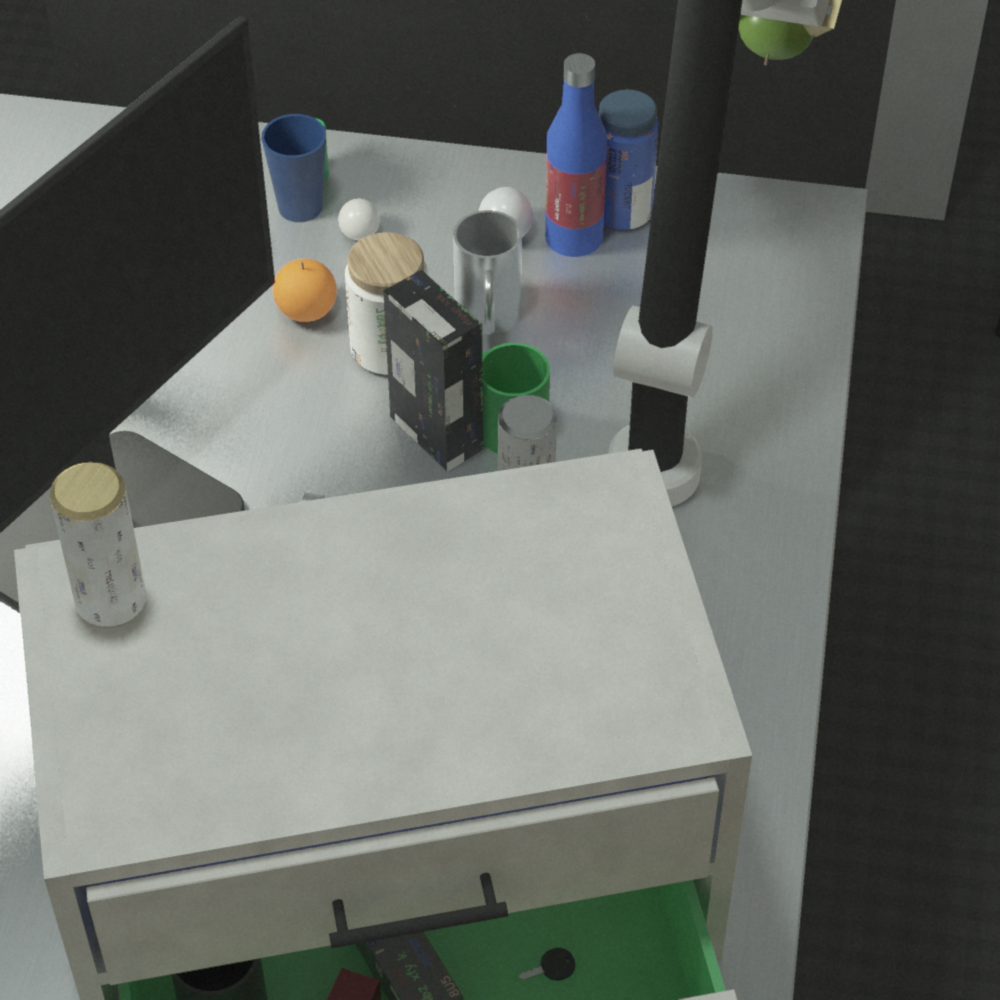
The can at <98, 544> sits 1.65 m from the camera.
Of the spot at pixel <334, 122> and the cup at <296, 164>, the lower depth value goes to the cup at <296, 164>.
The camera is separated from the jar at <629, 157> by 2.35 m.
